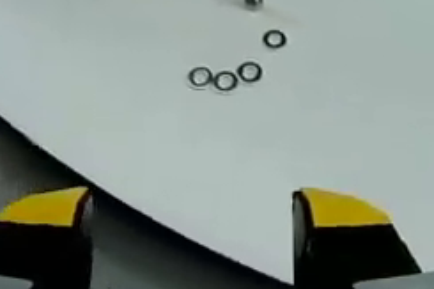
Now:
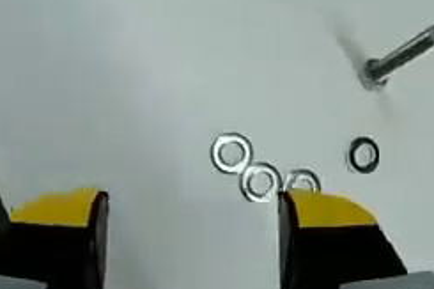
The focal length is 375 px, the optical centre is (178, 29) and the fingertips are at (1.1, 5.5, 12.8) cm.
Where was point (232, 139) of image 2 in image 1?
[197, 72]
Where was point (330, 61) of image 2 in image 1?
[223, 10]
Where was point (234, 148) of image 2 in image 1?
[200, 75]
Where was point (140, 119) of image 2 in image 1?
[144, 92]
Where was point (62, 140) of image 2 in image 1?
[110, 128]
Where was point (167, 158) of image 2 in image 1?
[168, 100]
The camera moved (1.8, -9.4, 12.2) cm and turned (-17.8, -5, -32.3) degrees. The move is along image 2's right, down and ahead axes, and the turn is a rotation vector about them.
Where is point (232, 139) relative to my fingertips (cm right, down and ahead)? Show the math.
Match in image 1: (197, 72)
Lens distortion: small
Without the rotation = (197, 72) rotated by (17.8, 5, 32.3) degrees = (235, -27)
Shift in y = -27 - 139 = -166 px
Pixels from centre = -27 - 29 = -56 px
Depth = (focal length · move down - pixels from centre · move ahead) / shift = (375 · (-9.4) - (-56) · 12.2) / (-166) = (-3525 - (-683.2)) / (-166) = -2841.8 / (-166) = 17.1 cm
Right of the camera ≈ 2.6 cm
Down from the camera ≈ 5.2 cm
Offset = (right, down, depth) - fingertips = (2.6, 5.2, 17.1) - (1.1, 5.5, 12.8) = (1.5, -0.3, 4.3) cm
If I closed now, would that point be between the fingertips? no
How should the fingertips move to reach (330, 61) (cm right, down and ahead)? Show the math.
Match in image 1: (223, 10)
Lens distortion: large, but it has little effect on this depth
Without the rotation = (223, 10) rotated by (17.8, 5, 32.3) degrees = (296, -68)
Shift in y = -68 - 61 = -129 px
Pixels from centre = -68 - 29 = -97 px
Depth = (focal length · move down - pixels from centre · move ahead) / shift = (375 · (-9.4) - (-97) · 12.2) / (-129) = (-3525 - (-1183.4)) / (-129) = -2341.6 / (-129) = 18.2 cm
Right of the camera ≈ 7.8 cm
Down from the camera ≈ 1.6 cm
Offset = (right, down, depth) - fingertips = (7.8, 1.6, 18.2) - (1.1, 5.5, 12.8) = (6.7, -3.9, 5.4) cm
If I closed now, would that point be between the fingertips? no
